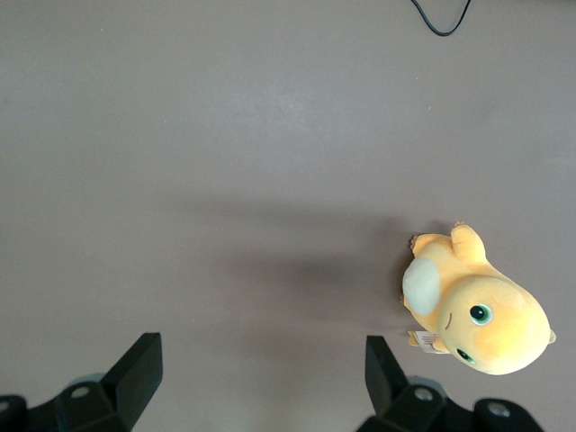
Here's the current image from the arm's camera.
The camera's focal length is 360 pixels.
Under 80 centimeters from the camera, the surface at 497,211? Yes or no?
Yes
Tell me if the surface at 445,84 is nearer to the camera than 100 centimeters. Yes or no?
Yes
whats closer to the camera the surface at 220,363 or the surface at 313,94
The surface at 313,94
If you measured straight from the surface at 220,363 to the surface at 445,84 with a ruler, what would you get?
Roughly 58.6 centimeters
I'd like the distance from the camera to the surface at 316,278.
Roughly 60.2 centimeters
